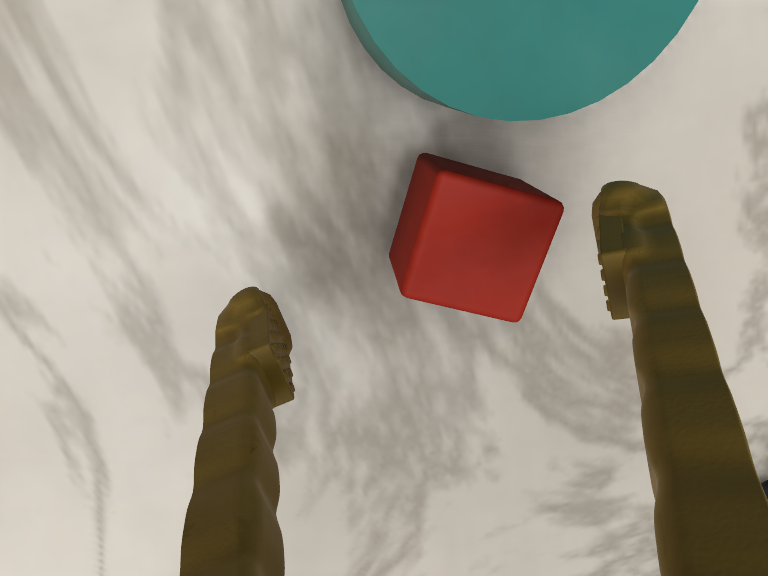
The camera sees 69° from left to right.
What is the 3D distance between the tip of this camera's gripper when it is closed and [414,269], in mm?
17

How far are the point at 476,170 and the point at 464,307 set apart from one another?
52 millimetres

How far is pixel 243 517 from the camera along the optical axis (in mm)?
88

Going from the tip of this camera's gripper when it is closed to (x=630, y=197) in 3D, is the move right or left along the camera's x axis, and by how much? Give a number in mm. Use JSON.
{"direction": "right", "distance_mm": 50}

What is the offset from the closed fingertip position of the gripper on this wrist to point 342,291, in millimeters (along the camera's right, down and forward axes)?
(-32, 6, 66)

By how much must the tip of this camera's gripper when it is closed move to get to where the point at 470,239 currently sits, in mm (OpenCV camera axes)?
(14, -11, 14)

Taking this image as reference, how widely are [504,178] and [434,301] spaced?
0.055 meters

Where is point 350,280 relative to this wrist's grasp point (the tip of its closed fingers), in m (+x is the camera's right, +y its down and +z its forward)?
(-0.029, 0.002, 0.065)

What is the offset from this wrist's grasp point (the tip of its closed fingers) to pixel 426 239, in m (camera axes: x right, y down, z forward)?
(-0.001, -0.011, 0.013)

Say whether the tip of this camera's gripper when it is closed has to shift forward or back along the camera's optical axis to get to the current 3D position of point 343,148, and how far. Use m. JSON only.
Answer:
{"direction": "forward", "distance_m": 0.045}

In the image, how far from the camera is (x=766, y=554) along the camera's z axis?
0.188 feet

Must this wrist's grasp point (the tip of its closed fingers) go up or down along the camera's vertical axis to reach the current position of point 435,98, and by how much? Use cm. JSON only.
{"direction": "up", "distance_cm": 5.2}

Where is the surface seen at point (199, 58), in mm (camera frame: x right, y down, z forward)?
(-67, -83, 202)

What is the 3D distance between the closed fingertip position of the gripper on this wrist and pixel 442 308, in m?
0.075

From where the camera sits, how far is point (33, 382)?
0.241m

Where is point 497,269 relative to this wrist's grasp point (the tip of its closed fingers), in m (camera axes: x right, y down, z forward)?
(0.024, -0.002, 0.019)

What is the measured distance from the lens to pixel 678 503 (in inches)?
2.59

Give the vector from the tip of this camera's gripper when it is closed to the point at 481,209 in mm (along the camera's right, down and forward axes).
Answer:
(17, -21, 11)

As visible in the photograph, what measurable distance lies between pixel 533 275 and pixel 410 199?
5.4 centimetres

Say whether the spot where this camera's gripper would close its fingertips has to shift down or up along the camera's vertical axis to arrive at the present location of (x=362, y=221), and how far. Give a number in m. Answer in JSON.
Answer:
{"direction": "up", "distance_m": 0.022}
